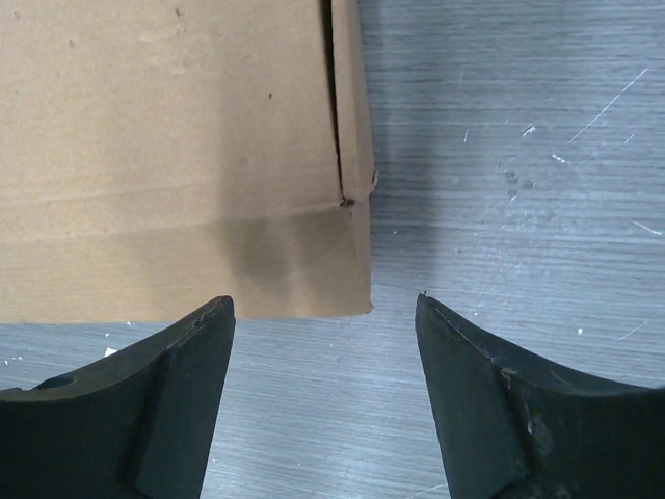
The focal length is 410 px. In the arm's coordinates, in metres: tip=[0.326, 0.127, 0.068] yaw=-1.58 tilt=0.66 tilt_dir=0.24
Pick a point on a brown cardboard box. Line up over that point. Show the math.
Brown cardboard box: at (185, 142)
Where the gripper would land: (324, 297)
Error right in the image ≈ -0.043 m
Error up in the image ≈ 0.057 m
Image right, in the arm's axes = (cos(yaw), sin(yaw)) = (cos(-1.58), sin(-1.58)) = (-0.009, -1.000)
Image up, in the arm's axes = (-sin(yaw), cos(yaw)) = (1.000, -0.009)
Move = error right * image right + error up * image up = -0.043 * (-0.009, -1.000) + 0.057 * (1.000, -0.009) = (0.057, 0.042) m
Goal = tip + move = (0.326, 0.127) + (0.057, 0.042) = (0.383, 0.169) m
Distance to move = sqrt(0.057^2 + 0.042^2) = 0.071 m
Already lined up (within 0.02 m)? 0.071 >= 0.02, so no
